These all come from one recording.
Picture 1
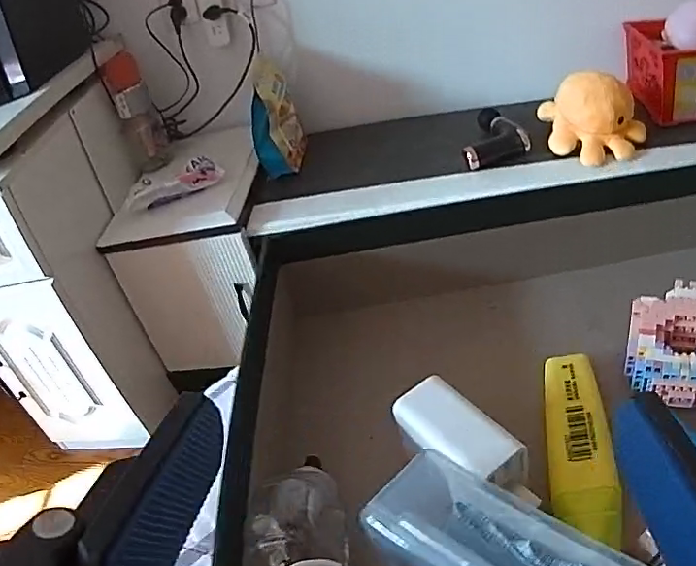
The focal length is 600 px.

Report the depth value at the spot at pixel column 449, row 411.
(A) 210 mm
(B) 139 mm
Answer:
(A) 210 mm
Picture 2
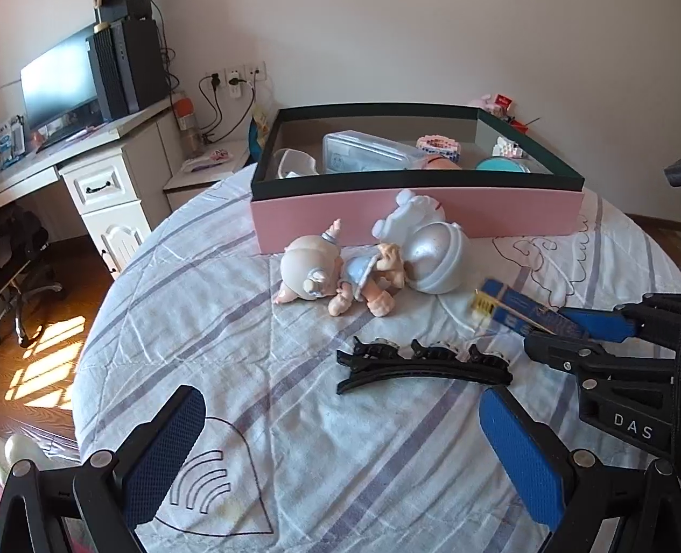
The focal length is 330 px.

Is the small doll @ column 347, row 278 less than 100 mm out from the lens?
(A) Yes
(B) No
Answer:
(B) No
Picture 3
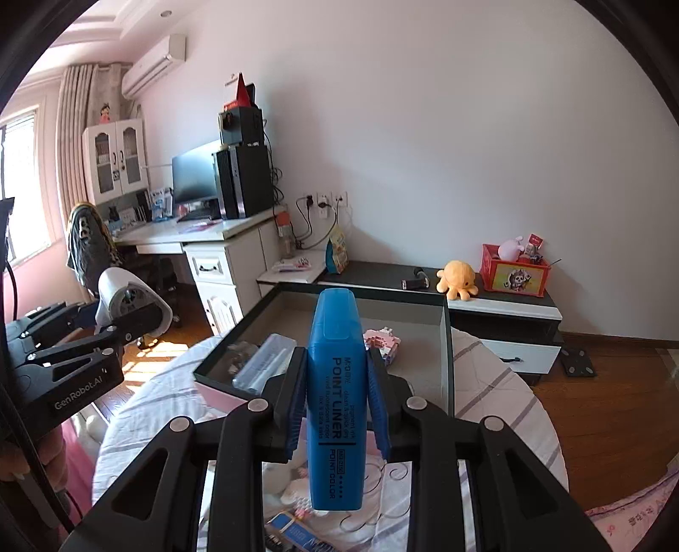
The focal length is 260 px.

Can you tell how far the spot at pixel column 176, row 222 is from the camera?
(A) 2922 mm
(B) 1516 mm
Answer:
(B) 1516 mm
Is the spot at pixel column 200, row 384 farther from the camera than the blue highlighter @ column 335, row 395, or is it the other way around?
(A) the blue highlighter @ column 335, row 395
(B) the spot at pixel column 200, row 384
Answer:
(B) the spot at pixel column 200, row 384
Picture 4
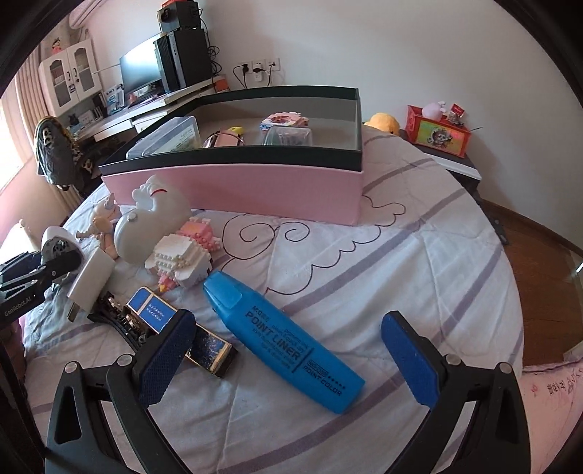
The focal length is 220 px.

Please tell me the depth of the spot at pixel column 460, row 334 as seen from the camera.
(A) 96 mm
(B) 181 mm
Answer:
(A) 96 mm
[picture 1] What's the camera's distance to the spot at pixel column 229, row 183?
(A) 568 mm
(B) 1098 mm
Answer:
(B) 1098 mm
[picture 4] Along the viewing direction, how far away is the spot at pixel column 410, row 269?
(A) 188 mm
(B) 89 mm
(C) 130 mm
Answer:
(C) 130 mm
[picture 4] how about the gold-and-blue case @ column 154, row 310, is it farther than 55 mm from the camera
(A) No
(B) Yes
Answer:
(B) Yes
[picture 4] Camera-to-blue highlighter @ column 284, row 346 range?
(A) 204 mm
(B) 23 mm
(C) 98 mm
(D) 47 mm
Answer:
(C) 98 mm
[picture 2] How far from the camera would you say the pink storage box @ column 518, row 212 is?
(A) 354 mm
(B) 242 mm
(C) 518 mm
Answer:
(B) 242 mm
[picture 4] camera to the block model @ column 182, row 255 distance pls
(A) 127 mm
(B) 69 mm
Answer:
(A) 127 mm
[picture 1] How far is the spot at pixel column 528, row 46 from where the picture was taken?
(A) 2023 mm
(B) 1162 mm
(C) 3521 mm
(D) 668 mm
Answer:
(B) 1162 mm
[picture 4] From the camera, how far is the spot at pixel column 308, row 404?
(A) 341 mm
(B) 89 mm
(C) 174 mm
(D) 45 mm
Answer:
(B) 89 mm
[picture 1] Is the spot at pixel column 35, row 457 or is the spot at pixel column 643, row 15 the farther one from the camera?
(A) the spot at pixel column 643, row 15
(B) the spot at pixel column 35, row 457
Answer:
(B) the spot at pixel column 35, row 457
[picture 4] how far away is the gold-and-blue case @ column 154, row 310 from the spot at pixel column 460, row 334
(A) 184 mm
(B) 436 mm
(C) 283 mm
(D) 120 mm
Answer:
(A) 184 mm
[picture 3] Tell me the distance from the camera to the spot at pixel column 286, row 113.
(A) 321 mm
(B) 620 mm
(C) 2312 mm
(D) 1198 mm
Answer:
(D) 1198 mm
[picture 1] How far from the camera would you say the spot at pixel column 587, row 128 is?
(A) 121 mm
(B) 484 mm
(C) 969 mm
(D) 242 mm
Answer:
(C) 969 mm
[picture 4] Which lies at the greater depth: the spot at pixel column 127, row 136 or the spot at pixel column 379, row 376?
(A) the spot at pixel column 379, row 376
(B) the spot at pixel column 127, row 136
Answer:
(B) the spot at pixel column 127, row 136
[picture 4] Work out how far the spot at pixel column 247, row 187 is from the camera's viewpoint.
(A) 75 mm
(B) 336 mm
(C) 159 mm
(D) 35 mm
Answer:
(C) 159 mm
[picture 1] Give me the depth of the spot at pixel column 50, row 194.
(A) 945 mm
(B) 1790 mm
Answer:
(A) 945 mm
